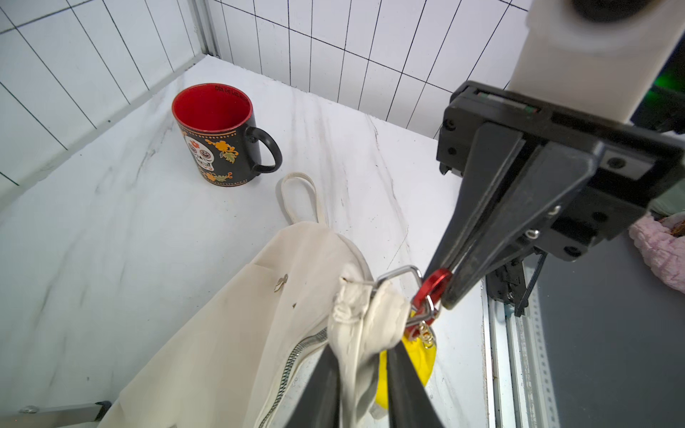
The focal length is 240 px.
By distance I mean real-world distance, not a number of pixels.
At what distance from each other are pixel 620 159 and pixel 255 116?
0.533 metres

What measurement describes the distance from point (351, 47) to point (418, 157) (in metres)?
0.267

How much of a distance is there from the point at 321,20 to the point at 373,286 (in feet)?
1.902

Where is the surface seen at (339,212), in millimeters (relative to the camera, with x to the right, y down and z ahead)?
(-25, -4, 419)

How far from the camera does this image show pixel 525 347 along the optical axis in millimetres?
374

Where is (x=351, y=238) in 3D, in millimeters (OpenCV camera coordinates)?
(-5, 37, 400)

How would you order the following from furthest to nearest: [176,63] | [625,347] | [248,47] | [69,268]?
[248,47], [176,63], [625,347], [69,268]

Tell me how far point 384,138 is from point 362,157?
0.279ft

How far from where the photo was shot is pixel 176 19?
48.9 centimetres

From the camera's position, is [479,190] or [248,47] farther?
[248,47]

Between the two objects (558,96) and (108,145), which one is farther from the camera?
(108,145)

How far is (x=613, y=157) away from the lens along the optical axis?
0.305ft

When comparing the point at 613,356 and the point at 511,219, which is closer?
the point at 511,219

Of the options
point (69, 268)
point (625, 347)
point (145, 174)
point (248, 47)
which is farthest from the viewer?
point (248, 47)

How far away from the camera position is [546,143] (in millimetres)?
102

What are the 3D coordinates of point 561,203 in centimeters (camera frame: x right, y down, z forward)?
(8.2, -0.4, 9.6)

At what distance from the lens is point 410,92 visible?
56.6 cm

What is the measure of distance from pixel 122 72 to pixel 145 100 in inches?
1.83

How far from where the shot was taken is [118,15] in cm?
39.5

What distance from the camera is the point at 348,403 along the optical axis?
7.1 centimetres

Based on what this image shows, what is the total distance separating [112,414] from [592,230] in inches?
15.01

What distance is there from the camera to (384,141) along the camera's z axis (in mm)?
544

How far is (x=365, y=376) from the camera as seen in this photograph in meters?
0.076
